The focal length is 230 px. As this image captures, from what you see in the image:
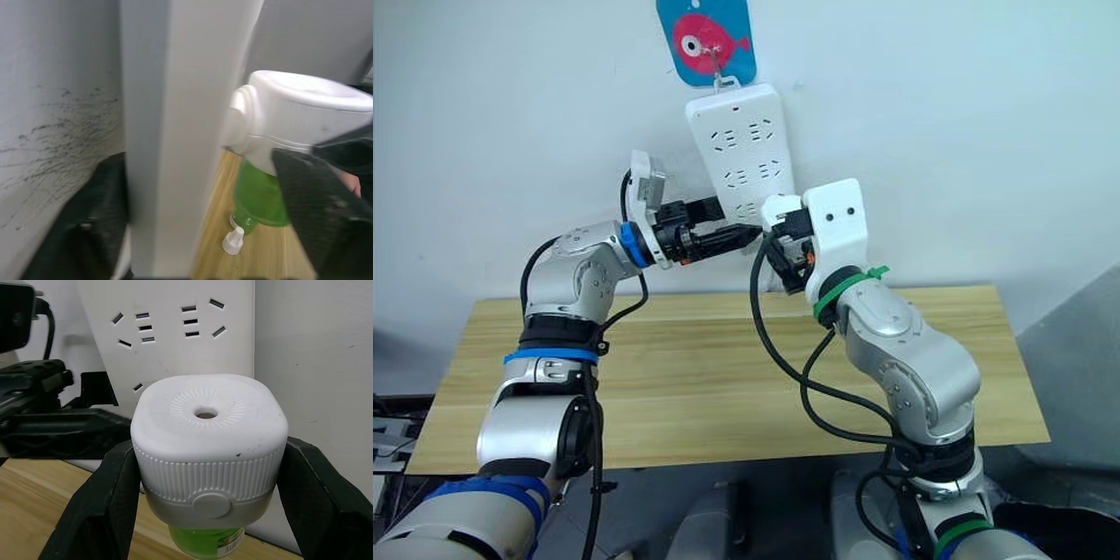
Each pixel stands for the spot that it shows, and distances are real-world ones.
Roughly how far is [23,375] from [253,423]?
0.408 ft

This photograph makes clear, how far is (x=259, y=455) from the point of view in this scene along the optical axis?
7.0 centimetres

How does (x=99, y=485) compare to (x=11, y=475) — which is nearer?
(x=99, y=485)

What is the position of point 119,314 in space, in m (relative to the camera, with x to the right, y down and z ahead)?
(-0.033, -0.052, 0.113)

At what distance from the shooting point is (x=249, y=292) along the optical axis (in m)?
0.10

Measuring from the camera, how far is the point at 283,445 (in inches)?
2.96

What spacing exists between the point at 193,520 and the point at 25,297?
0.15 meters

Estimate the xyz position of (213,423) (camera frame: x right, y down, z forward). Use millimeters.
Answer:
(9, 2, 77)

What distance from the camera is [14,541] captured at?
12.96 inches

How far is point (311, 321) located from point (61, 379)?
168mm

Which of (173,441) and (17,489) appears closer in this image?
(173,441)

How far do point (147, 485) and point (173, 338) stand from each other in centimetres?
7.2

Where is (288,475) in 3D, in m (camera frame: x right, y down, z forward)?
(0.038, 0.021, 0.083)

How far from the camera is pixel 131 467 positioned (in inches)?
3.16

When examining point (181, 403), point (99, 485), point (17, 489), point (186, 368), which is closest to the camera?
point (99, 485)

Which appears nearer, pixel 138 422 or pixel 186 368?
pixel 138 422

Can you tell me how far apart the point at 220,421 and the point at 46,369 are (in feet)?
0.40

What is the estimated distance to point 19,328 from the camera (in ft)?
0.44

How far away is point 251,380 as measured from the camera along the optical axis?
0.10 meters

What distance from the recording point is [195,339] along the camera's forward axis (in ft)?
0.37

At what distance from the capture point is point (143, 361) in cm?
12.4

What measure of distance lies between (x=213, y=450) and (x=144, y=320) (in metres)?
0.08

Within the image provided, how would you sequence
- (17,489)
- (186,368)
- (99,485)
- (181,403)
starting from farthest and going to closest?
(17,489), (186,368), (181,403), (99,485)
